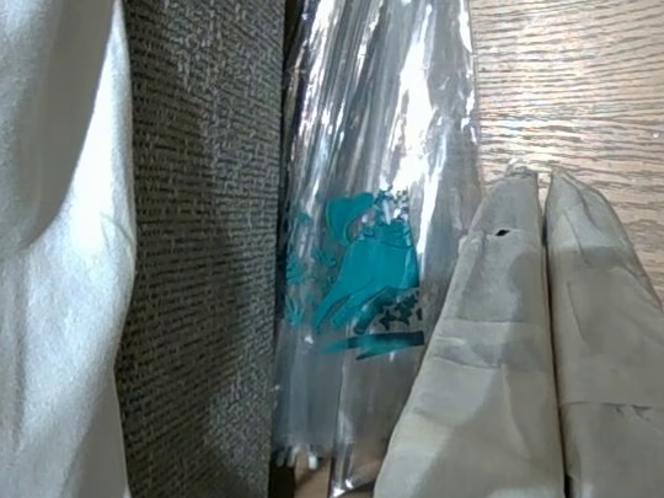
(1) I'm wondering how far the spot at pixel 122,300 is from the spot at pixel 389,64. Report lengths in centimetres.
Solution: About 31.1 centimetres.
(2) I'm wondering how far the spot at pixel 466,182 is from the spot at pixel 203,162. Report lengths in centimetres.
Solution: About 22.5 centimetres.
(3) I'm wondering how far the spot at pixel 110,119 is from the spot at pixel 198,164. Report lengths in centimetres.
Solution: About 8.9 centimetres.
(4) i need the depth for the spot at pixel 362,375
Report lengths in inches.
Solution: About 18.7 inches.
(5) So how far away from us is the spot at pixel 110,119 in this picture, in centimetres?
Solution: About 24.3 centimetres.
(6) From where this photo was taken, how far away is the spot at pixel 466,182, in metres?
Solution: About 0.514 metres.
